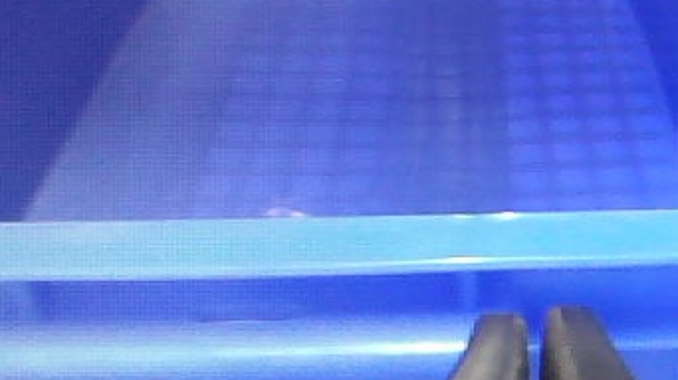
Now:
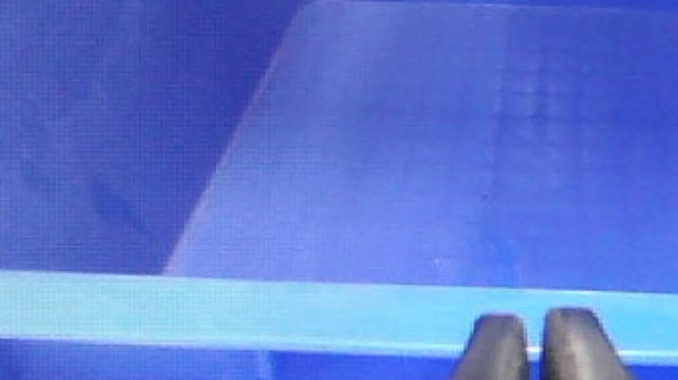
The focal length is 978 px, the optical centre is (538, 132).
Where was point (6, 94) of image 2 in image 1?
out of view
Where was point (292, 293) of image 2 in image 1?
[51, 231]
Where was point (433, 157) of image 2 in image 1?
[278, 139]
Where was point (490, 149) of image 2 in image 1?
[335, 129]
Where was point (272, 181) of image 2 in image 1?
[114, 169]
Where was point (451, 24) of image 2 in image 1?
[301, 13]
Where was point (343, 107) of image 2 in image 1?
[189, 96]
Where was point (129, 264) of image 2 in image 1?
out of view
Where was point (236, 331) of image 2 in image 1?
out of view
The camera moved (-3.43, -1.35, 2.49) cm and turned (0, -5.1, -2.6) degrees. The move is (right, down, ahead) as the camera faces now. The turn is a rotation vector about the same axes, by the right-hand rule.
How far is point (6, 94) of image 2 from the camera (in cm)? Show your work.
Same point in image 1: out of view, so can't triangulate
Depth ~ 28.0 cm
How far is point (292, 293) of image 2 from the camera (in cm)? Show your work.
Same point in image 1: (51, 231)
Lens distortion: small
Without the rotation = (51, 231) rotated by (0, 5.1, 2.6) degrees = (152, 208)
Parallax in x = 152 - 292 = -140 px
Pixels from centre = 152 - 538 = -386 px
Depth = (focal length * move right - pixels from centre * move ahead) / parallax = (978 * (-3.43) - (-386) * 2.49) / (-140) = (-3354.54 - (-961.14)) / (-140) = -2393.4 / (-140) = 17.1 cm
